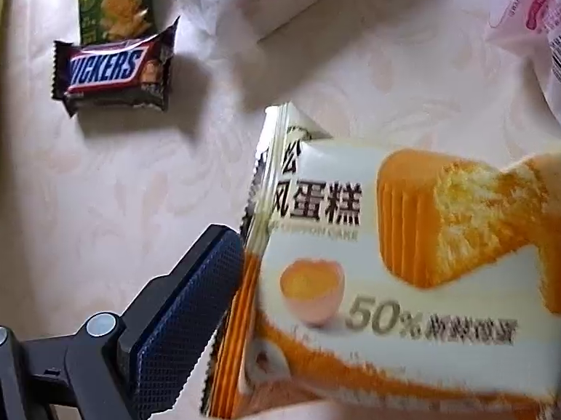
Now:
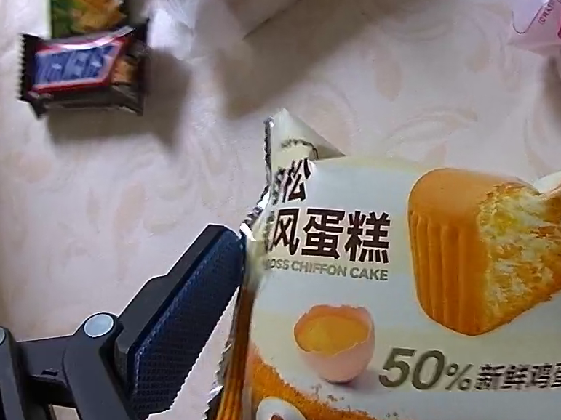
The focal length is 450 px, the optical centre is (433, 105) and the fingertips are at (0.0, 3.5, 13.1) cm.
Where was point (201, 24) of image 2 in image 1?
[220, 31]
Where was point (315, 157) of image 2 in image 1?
[307, 139]
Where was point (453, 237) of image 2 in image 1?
[412, 204]
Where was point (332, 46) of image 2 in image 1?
[334, 49]
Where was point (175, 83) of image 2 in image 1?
[197, 83]
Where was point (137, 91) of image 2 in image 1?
[163, 90]
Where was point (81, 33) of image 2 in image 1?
[111, 40]
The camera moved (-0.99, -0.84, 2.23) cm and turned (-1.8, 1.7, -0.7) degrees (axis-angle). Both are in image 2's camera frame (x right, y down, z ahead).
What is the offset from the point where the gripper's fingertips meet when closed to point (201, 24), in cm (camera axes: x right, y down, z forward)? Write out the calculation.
In image 1: (220, 31)
Lens distortion: too large to triangulate
Depth: about 14.4 cm
Right of the camera: about -8.3 cm
Down from the camera: about -2.9 cm
Offset = (right, down, depth) - fingertips = (-8.3, -2.9, 14.4) - (0.0, 3.5, 13.1) = (-8.3, -6.4, 1.3) cm
Would the fingertips close on that exact spot? no
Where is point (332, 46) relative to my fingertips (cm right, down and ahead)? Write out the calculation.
In image 1: (334, 49)
Lens distortion: small
Corrected for the turn = (334, 49) rotated by (1.8, -1.7, 0.7) degrees = (320, 33)
Disparity in y = 33 - 46 = -13 px
Pixels from centre = 33 - 105 = -72 px
Depth = (focal length * move down - pixels from centre * move ahead) / disparity = (450 * (-0.84) - (-72) * 2.23) / (-13) = (-378 - (-160.56)) / (-13) = -217.44 / (-13) = 16.7 cm
Right of the camera = (x - centre x) * depth / focal length = (332 - 433) * 16.7 / 450 = -3.7 cm
Down from the camera = (y - centre y) * depth / focal length = (46 - 105) * 16.7 / 450 = -2.2 cm
Offset = (right, down, depth) - fingertips = (-3.7, -2.2, 16.7) - (0.0, 3.5, 13.1) = (-3.7, -5.7, 3.6) cm
Would the fingertips close on that exact spot? no
